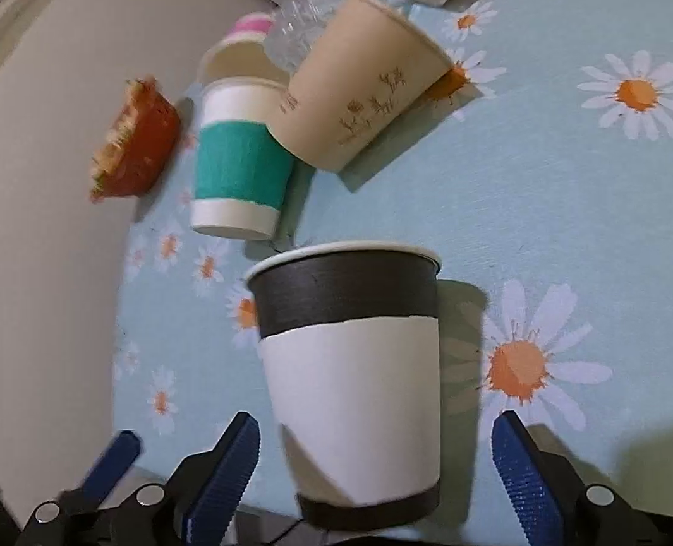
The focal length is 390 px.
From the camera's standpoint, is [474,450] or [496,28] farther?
[496,28]

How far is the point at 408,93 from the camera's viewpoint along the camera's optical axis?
175 millimetres

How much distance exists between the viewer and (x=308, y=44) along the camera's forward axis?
21.4cm

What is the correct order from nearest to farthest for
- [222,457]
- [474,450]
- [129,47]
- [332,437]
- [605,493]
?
[605,493], [222,457], [332,437], [474,450], [129,47]

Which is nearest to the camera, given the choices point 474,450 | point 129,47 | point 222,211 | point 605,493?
point 605,493

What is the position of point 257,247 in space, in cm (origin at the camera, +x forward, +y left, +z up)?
(26.4, 5.4, 1.8)

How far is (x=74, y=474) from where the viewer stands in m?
0.532

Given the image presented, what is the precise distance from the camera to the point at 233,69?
26.9cm

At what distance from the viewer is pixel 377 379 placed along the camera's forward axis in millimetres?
112

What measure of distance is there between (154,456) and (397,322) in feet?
1.042

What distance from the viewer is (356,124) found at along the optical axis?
183 millimetres

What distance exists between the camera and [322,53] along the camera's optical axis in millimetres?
170

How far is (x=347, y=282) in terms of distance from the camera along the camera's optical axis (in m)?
0.115

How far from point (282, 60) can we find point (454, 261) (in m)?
0.178

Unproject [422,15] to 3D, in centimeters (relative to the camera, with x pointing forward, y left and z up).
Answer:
(22.1, -5.3, 18.1)

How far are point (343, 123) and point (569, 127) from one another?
0.105 meters

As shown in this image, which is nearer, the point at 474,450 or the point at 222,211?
the point at 474,450

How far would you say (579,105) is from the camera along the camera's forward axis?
13.7 cm

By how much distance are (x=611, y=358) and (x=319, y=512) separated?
0.376 feet

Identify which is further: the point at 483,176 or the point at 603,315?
the point at 483,176

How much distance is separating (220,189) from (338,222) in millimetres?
71

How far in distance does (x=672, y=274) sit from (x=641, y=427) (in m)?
0.056

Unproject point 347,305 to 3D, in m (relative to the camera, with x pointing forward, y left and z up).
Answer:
(0.114, -0.003, -0.009)
